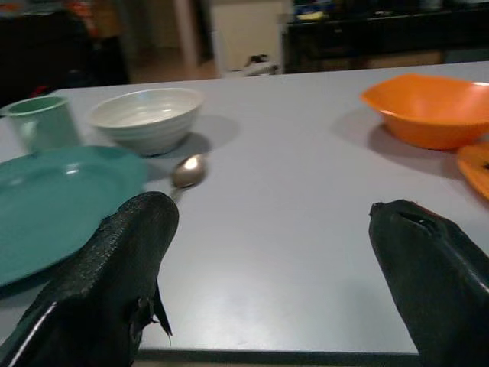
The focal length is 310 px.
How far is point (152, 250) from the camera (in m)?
0.081
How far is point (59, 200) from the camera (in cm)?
34.1
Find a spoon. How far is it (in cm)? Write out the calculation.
Location: (189, 172)
Opposite edges: (173, 185), (205, 160)
Span in the image = √((205 − 173)² + (185 − 160)²) = 41 px
Real span ≈ 4.8 cm
Distance = focal length × real span / span in the image = 310 × 4.8 / 41 = 36.3 cm
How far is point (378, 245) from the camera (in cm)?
9.6
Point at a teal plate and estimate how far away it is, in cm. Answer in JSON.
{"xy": [58, 193], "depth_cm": 35.3}
